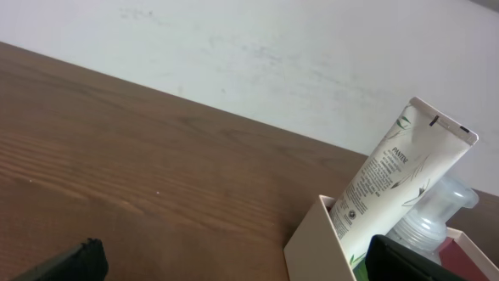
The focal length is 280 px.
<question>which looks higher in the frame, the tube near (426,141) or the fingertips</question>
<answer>the tube near (426,141)</answer>
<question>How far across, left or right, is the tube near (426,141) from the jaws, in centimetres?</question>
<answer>14.8 cm right</answer>
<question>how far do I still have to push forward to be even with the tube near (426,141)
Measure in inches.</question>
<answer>4.6 in</answer>
